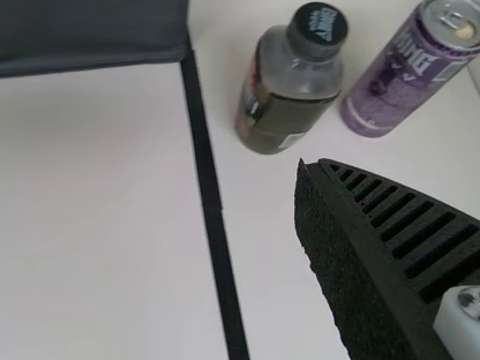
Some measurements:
To be horizontally centred in the photo, the purple can at (447, 30) would need to move left.
In this picture, the purple can at (447, 30) is positioned, with respect to the bottle at (295, 73), to the right.
The way the purple can at (447, 30) must go, vertically in the frame, to land at the black strip at (234, 332) is down.
